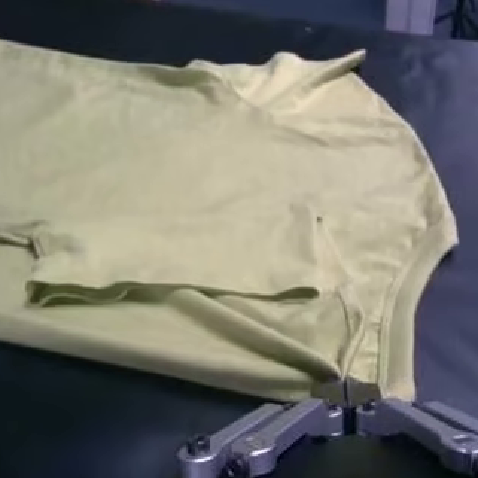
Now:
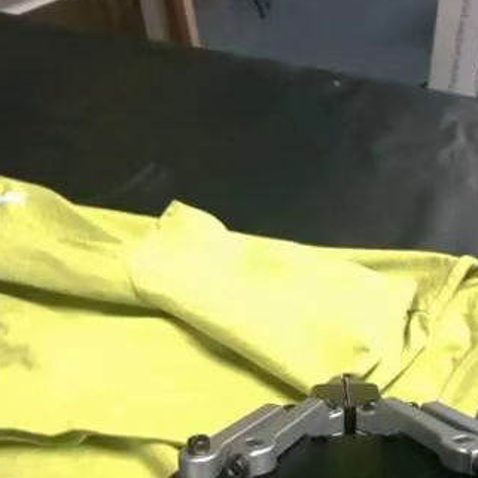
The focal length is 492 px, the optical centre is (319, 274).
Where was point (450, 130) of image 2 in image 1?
[409, 61]
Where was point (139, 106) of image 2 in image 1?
[135, 53]
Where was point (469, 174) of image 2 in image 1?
[427, 94]
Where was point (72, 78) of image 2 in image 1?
[66, 32]
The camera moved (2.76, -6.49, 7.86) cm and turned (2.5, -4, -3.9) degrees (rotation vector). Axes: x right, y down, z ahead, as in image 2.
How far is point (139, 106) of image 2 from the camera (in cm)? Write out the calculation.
Match in image 1: (135, 53)
Lens distortion: small
Corrected for the turn = (135, 53) rotated by (-2.5, 4, 3.9) degrees = (190, 73)
Disparity in x = 190 - 139 = 51 px
Pixels from centre = 190 - 319 = -129 px
Depth = (focal length * move right - pixels from centre * move ahead) / disparity = (492 * 2.76 - (-129) * 7.86) / 51 = (1357.92 - (-1013.94)) / 51 = 2371.86 / 51 = 46.5 cm
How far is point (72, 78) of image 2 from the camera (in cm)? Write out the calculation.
Match in image 1: (66, 32)
Lens distortion: small
Corrected for the turn = (66, 32) rotated by (-2.5, 4, 3.9) degrees = (128, 51)
Disparity in x = 128 - 72 = 56 px
Pixels from centre = 128 - 319 = -191 px
Depth = (focal length * move right - pixels from centre * move ahead) / disparity = (492 * 2.76 - (-191) * 7.86) / 56 = (1357.92 - (-1501.26)) / 56 = 2859.18 / 56 = 51.1 cm
